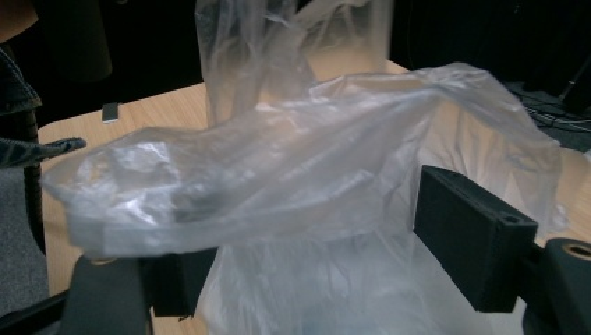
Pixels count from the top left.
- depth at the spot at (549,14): 5 feet.
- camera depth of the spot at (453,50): 5 feet.
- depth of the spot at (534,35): 6 feet.
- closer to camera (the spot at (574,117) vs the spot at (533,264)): The spot at (533,264).
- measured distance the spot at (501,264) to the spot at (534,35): 7 feet.
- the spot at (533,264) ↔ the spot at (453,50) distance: 6 feet.
